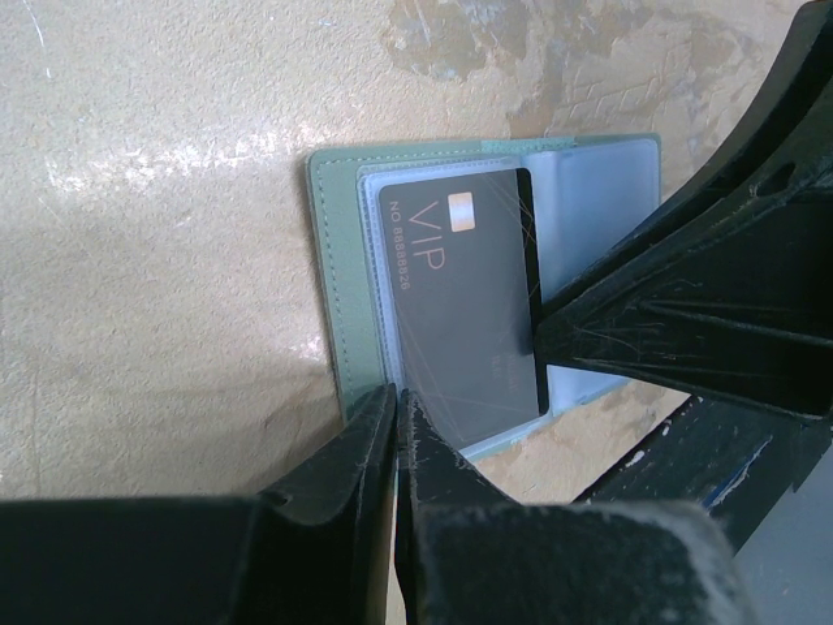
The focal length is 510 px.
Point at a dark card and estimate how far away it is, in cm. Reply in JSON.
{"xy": [458, 233], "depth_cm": 15.2}
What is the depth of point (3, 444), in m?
0.103
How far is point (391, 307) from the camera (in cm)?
14.5
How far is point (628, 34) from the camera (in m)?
0.201
